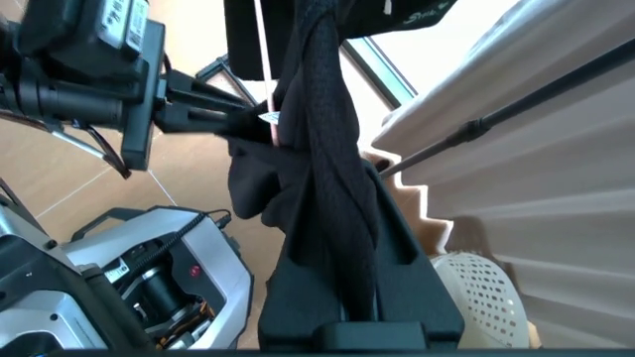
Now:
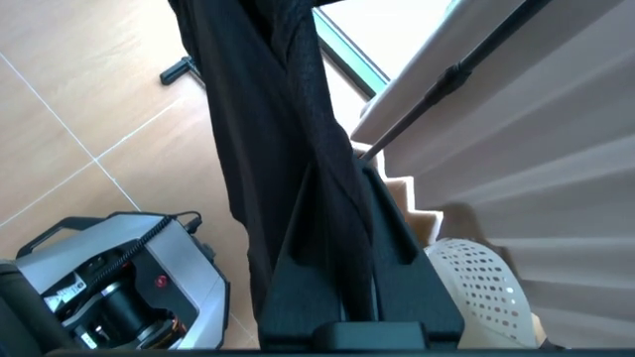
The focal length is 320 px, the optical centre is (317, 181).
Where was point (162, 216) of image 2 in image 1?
[197, 213]
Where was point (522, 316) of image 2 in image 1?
[519, 326]
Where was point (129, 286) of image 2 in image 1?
[166, 272]
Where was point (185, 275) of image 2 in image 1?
[215, 266]
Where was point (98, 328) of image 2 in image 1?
[136, 305]
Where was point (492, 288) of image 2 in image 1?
[494, 297]
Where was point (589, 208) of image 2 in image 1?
[591, 241]
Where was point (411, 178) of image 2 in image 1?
[425, 187]
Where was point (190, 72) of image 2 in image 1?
[223, 73]
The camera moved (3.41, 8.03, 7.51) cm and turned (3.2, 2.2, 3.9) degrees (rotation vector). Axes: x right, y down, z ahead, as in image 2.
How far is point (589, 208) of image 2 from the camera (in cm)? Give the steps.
Match in image 1: (591, 241)
Lens distortion: small
Corrected for the turn = (591, 241) rotated by (-3.2, -2.2, -3.9) degrees = (577, 239)
Parallax in y = 239 - 208 = 31 px
Pixels from centre = 239 - 181 = 58 px
Depth = (focal length × move down - pixels from centre × move ahead) / parallax = (320 × 8.03 - 58 × 7.51) / 31 = (2569.6 - 435.58) / 31 = 2134.02 / 31 = 68.8 cm
